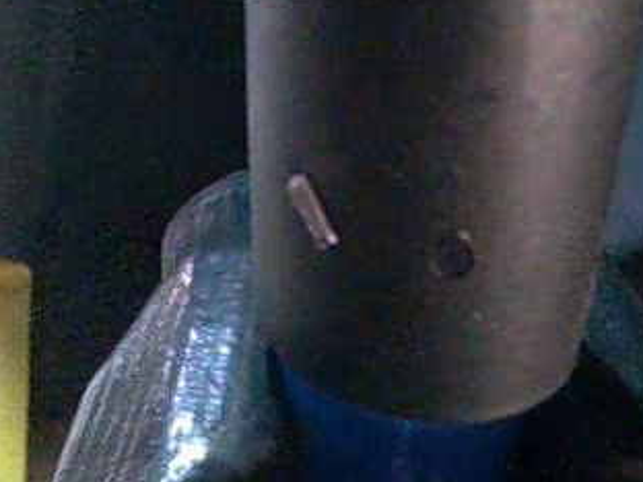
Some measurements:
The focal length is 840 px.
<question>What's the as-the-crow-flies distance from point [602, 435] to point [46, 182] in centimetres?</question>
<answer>85.9 cm</answer>
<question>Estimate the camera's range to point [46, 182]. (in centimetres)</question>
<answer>86.0 cm</answer>
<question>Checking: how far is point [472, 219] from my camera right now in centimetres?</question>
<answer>5.3 cm</answer>
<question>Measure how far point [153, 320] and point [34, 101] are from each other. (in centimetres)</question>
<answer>78.3 cm</answer>
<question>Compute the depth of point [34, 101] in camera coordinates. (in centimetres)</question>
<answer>79.1 cm</answer>
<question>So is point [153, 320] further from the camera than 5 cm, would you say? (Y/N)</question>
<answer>Y</answer>
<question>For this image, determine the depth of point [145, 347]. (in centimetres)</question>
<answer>6.6 cm</answer>
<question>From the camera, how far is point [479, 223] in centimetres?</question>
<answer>5.3 cm</answer>
